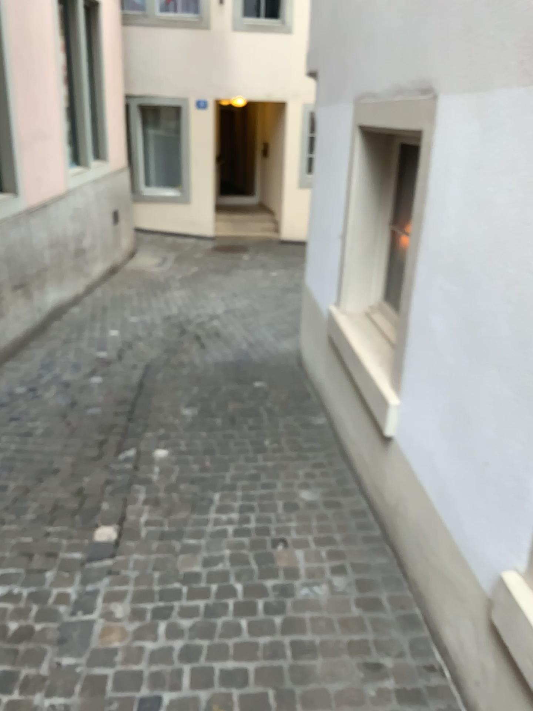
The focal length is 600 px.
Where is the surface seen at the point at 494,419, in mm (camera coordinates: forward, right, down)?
(1681, 639, 200)

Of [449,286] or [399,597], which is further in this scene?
[399,597]

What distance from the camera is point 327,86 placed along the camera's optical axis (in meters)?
4.30

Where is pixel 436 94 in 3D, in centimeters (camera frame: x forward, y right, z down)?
(212, 60, -89)

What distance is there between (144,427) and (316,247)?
1.83 meters

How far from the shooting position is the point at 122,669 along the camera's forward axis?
1964mm

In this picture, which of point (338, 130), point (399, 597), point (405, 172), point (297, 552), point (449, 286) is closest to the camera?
point (449, 286)

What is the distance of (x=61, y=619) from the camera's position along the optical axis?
7.13 feet

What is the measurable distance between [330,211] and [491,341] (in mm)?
2631

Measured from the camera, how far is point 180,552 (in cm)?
256

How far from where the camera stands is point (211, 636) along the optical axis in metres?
2.10

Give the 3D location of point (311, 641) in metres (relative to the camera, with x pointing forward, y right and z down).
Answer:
(2.07, 0.16, 1.01)

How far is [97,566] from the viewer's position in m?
2.46

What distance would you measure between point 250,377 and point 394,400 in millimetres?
2269

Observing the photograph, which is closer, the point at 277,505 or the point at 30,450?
the point at 277,505

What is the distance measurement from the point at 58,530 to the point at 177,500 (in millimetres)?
573

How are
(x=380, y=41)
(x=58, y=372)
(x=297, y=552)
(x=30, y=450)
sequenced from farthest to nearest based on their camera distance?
(x=58, y=372) > (x=30, y=450) > (x=380, y=41) > (x=297, y=552)

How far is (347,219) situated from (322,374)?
117 cm

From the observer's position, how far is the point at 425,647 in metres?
2.04

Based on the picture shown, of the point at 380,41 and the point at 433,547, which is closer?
the point at 433,547

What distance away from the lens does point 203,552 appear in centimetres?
256

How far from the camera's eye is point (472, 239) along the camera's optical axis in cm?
183

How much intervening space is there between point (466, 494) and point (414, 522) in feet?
1.64
